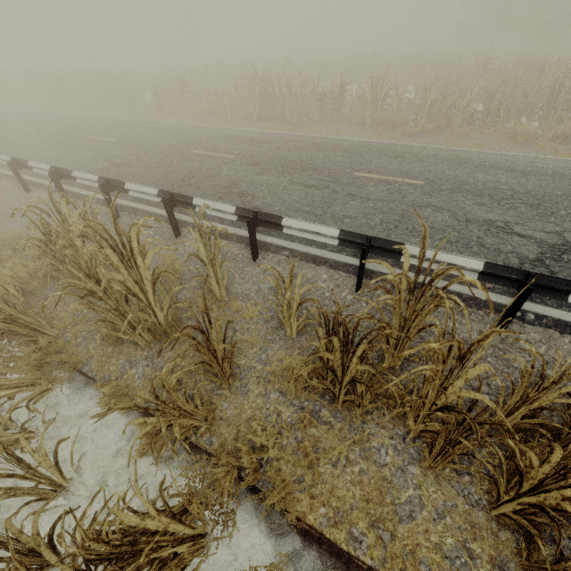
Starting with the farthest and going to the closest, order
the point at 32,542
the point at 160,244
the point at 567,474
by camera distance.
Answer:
the point at 160,244, the point at 32,542, the point at 567,474

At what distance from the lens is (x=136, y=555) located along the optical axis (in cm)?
224

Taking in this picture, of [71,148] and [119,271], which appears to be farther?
[71,148]

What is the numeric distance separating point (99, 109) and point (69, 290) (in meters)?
19.1

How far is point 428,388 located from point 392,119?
495 inches

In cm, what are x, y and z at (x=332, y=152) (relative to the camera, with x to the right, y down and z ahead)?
(153, -435, 930)

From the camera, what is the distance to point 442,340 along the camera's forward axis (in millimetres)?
2285

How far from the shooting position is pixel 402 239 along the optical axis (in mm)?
5438

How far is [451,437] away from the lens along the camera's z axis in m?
2.35

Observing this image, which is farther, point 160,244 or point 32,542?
point 160,244

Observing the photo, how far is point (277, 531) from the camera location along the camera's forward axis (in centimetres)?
278

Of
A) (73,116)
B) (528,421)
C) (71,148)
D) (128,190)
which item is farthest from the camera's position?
(73,116)

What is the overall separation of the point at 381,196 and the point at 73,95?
985 inches

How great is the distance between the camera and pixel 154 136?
11.8 meters

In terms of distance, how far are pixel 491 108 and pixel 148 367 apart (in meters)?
15.3

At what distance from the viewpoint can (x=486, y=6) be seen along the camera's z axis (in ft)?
85.1

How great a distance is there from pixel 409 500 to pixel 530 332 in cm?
288

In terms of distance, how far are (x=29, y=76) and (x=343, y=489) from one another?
3488cm

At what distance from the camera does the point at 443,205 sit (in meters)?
6.24

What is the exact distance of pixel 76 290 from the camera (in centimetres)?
510

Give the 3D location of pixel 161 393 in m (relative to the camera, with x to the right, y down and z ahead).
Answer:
(-1.57, 1.38, 3.63)

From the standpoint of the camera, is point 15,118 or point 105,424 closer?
point 105,424
